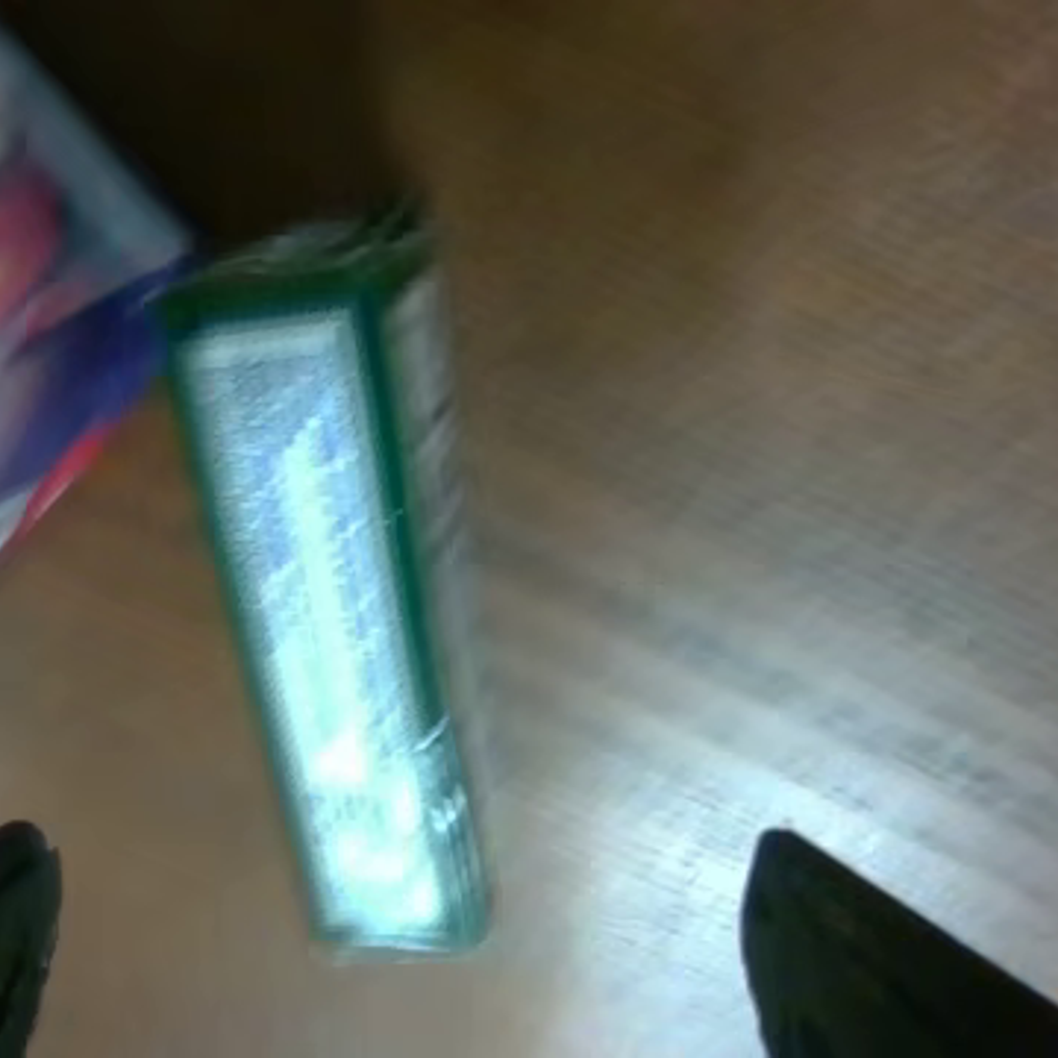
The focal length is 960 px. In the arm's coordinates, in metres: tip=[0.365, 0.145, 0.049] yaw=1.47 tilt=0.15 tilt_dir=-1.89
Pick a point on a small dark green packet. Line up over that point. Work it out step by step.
Small dark green packet: at (301, 324)
Going straight down, the gripper lands at: (421, 743)
Gap right in the picture: about -0.013 m
Gap up in the picture: about 0.050 m
Picture right, in the arm's axes = (cos(yaw), sin(yaw)) = (cos(1.47), sin(1.47)) = (0.101, 0.995)
Picture up, in the arm's axes = (-sin(yaw), cos(yaw)) = (-0.995, 0.101)
Move = gap right * picture right + gap up * picture up = -0.013 * (0.101, 0.995) + 0.050 * (-0.995, 0.101) = (-0.051, -0.008) m
Goal = tip + move = (0.365, 0.145) + (-0.051, -0.008) = (0.314, 0.137) m
Length of the move = sqrt((-0.051)^2 + (-0.008)^2) = 0.052 m
Lined up before moving (within 0.02 m)? 0.052 >= 0.02, so no
